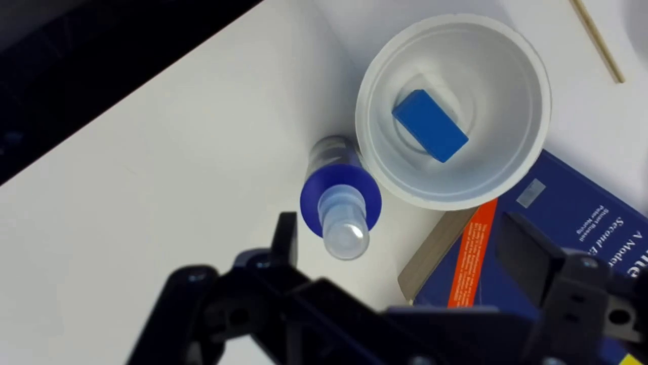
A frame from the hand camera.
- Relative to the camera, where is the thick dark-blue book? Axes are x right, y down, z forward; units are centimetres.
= (24.4, 3.7, 34.5)
